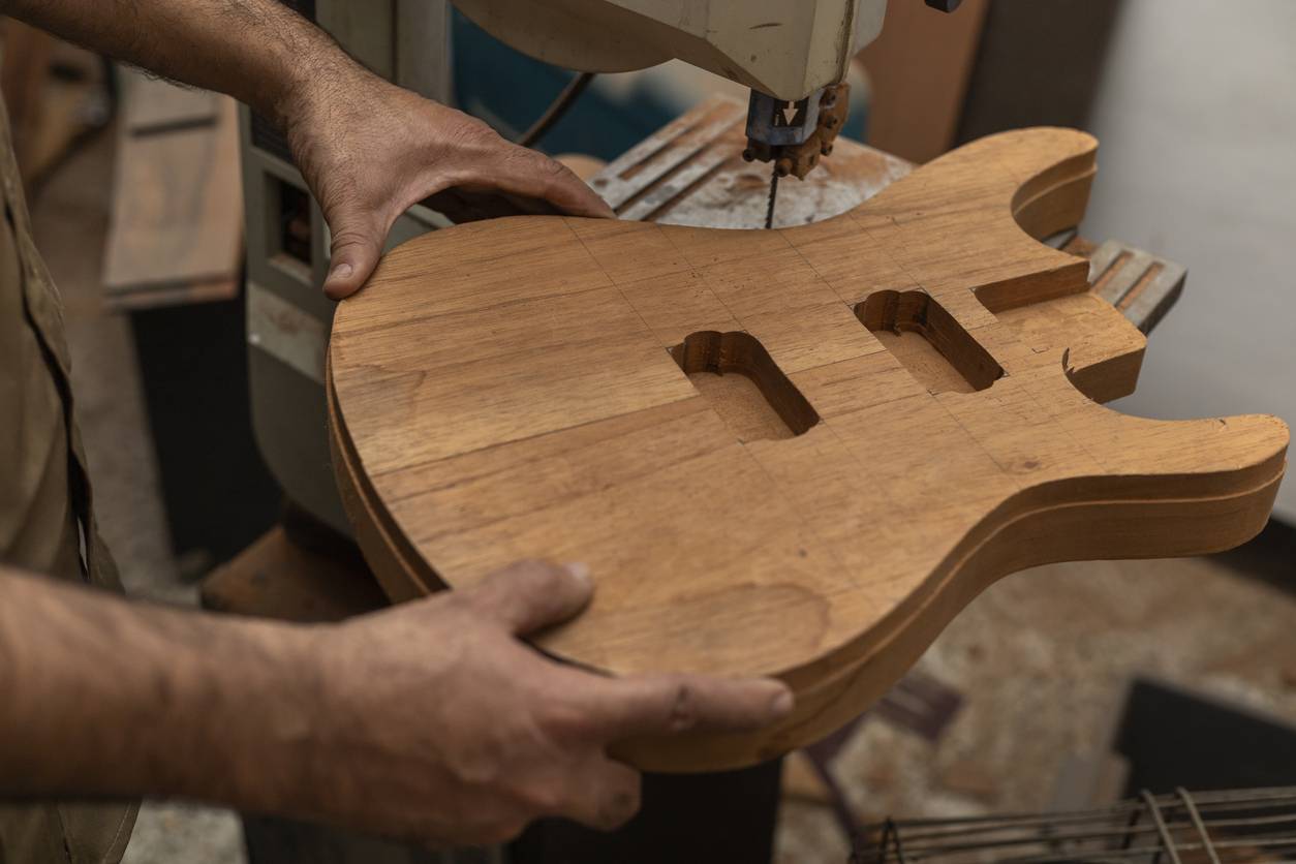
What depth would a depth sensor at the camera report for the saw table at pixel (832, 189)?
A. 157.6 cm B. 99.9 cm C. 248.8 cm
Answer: B
